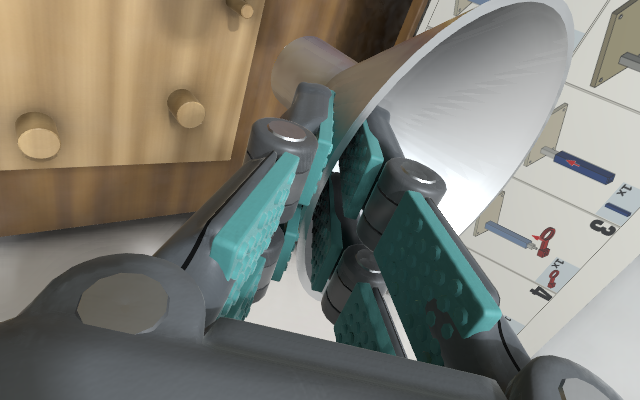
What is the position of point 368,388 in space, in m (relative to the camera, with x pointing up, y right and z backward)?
(-0.019, 0.005, -0.038)

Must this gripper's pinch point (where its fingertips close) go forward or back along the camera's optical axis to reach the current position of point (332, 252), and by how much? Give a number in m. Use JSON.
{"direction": "back", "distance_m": 0.020}

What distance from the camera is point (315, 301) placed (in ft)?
1.682

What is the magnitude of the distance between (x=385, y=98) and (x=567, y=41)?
85 millimetres

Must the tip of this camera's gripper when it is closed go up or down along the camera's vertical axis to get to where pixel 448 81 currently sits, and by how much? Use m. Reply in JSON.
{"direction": "up", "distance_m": 0.051}

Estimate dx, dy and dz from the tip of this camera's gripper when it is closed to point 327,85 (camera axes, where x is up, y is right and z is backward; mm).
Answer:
(46, 3, -48)

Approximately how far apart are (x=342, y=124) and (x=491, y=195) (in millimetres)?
140

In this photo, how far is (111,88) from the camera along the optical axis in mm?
389

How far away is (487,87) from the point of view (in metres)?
0.182

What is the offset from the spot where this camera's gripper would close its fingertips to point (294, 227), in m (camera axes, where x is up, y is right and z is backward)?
(-0.016, -0.008, 0.020)

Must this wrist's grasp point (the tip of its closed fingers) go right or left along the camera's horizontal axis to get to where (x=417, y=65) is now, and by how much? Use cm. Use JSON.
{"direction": "right", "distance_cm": 4.6}

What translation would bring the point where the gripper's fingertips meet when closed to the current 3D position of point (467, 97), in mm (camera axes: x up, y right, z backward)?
(44, 74, -61)

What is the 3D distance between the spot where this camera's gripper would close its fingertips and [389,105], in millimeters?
99

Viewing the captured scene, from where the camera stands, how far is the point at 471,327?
0.193 feet

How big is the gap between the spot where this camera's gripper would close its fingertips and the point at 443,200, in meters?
0.115

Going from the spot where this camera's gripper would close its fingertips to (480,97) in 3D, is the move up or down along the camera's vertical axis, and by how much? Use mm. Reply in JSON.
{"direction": "up", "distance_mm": 44}

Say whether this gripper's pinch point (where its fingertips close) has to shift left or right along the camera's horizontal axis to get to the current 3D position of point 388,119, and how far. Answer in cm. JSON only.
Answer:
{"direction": "right", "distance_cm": 2.2}

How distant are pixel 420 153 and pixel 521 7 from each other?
3.99 inches

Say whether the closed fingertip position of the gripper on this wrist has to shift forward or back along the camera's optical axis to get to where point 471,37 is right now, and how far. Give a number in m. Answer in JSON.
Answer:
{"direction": "forward", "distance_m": 0.019}

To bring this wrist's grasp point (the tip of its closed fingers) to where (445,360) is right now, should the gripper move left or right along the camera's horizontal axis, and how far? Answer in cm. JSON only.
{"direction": "right", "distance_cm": 2.0}
